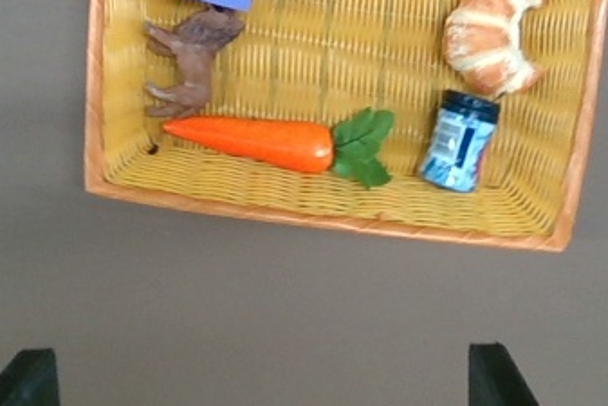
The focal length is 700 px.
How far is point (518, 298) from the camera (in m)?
0.63
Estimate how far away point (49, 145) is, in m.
0.60
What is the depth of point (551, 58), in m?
0.58
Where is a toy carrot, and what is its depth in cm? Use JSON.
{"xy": [298, 145], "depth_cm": 58.0}
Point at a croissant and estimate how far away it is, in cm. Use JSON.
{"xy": [482, 27], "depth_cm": 55.5}
